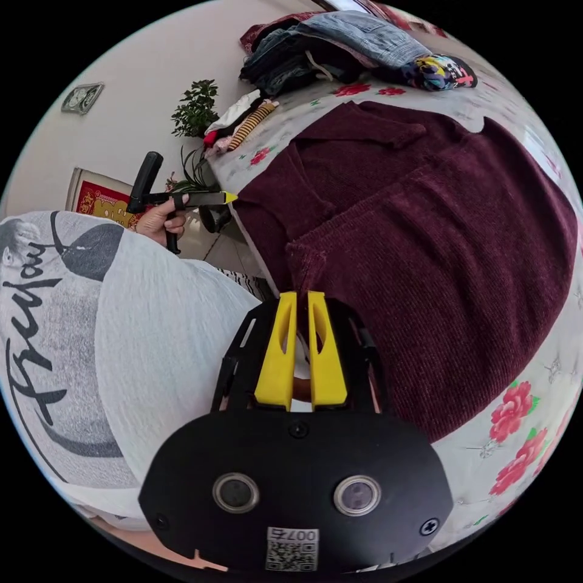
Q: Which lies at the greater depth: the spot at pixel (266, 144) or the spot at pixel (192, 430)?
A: The spot at pixel (266, 144).
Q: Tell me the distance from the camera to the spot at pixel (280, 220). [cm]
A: 32.8 cm.
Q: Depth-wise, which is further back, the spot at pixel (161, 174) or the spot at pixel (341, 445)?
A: The spot at pixel (161, 174).
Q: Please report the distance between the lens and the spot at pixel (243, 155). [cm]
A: 59.0 cm.
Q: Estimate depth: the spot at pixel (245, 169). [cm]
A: 53.8 cm.
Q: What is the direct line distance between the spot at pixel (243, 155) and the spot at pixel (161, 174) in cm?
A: 125.5 cm.
